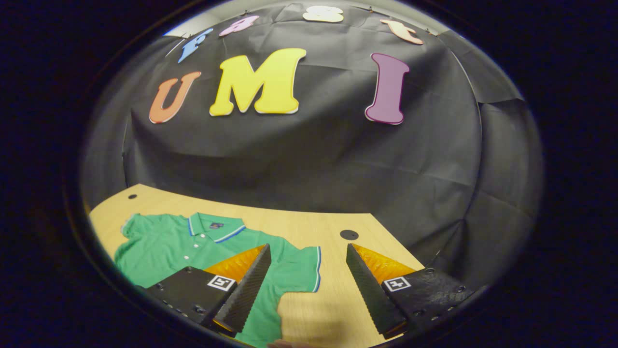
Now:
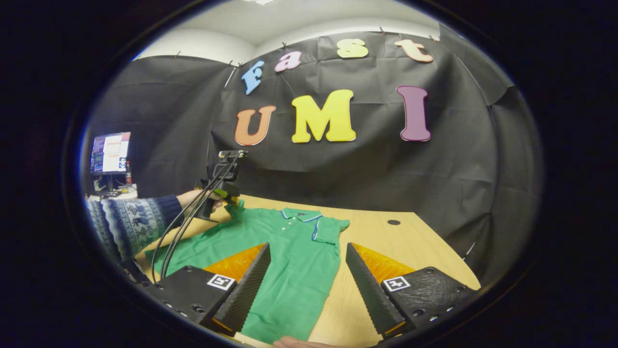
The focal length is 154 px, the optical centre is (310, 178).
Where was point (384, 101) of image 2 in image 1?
[348, 67]
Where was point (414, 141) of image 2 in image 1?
[381, 123]
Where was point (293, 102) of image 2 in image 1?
[222, 64]
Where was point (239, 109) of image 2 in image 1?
[163, 80]
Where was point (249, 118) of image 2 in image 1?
[169, 88]
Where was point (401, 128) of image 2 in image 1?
[367, 104]
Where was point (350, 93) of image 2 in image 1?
[302, 52]
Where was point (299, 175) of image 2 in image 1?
[215, 162]
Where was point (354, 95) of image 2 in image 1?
[307, 56]
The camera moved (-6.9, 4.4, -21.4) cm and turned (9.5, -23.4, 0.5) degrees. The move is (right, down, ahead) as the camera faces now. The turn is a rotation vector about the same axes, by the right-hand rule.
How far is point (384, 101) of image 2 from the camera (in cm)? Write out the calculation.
Match in image 1: (348, 67)
Lens distortion: too large to triangulate
Depth ≈ 56.7 cm
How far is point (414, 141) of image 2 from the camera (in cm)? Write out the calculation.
Match in image 1: (381, 123)
Lens distortion: too large to triangulate
Depth ≈ 53.9 cm
